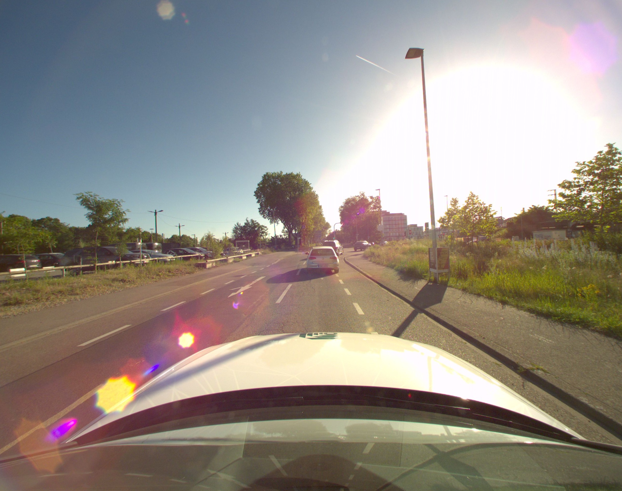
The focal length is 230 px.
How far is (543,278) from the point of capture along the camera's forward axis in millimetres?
5814

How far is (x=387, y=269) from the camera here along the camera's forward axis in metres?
12.6

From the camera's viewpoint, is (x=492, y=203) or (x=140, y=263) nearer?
(x=140, y=263)

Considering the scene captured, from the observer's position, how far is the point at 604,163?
10.6 meters

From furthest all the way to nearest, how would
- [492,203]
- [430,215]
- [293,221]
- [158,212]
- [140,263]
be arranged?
[293,221] > [158,212] > [492,203] > [140,263] > [430,215]

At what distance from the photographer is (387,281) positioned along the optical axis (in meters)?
9.23

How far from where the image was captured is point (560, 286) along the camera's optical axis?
5808mm

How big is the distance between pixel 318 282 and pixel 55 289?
362 inches

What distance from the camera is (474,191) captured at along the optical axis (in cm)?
2143

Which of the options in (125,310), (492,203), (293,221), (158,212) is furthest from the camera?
(293,221)

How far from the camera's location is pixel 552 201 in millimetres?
12692

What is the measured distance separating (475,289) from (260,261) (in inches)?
760

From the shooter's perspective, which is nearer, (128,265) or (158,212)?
(128,265)

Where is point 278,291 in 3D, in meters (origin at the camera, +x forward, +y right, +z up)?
(7.79, -1.22, -1.55)

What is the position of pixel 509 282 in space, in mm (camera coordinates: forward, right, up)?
(6305, 5267, -1021)

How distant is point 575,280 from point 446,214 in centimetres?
2819

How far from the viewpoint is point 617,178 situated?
10.1 metres

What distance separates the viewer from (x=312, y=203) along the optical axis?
6604cm

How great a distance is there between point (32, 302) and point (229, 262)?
14.2m

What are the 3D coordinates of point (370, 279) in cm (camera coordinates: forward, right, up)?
(1014, 241, -153)

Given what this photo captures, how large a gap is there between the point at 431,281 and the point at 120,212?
1536cm

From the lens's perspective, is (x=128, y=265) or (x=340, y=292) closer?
(x=340, y=292)

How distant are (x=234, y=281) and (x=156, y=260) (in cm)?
900
